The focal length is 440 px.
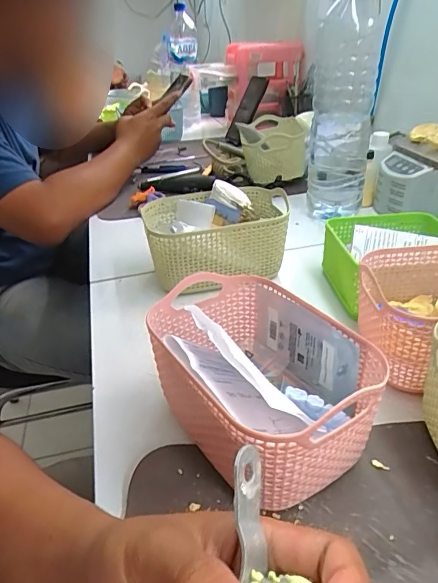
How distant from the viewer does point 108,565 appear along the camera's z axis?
0.183m

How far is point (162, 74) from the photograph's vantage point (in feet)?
5.779

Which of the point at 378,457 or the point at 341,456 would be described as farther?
the point at 378,457

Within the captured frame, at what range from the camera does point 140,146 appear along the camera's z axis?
2.861ft

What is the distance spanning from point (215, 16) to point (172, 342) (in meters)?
1.980

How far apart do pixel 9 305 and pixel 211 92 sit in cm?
96.7

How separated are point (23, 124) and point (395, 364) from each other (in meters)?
1.123

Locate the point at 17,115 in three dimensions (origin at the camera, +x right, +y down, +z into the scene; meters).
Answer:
(-0.514, -0.448, 1.126)

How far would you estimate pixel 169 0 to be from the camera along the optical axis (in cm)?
216.3

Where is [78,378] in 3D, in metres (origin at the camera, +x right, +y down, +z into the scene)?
(-0.242, 0.149, 0.759)

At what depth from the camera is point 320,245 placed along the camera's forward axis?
61.5 centimetres

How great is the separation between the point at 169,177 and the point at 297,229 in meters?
0.332

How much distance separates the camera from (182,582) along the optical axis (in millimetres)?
149

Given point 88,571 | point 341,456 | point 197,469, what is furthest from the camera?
point 197,469

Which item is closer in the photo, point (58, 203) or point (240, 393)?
point (240, 393)

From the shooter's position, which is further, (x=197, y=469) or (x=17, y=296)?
(x=17, y=296)

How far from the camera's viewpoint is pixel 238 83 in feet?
3.851

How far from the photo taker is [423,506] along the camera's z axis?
0.282 m

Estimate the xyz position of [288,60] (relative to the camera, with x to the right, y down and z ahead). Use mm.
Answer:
(177, -588, 1123)

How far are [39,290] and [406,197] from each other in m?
0.678

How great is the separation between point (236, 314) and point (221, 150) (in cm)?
59.8

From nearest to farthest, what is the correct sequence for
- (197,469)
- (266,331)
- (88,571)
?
(88,571) < (197,469) < (266,331)

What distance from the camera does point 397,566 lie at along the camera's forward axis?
253 millimetres
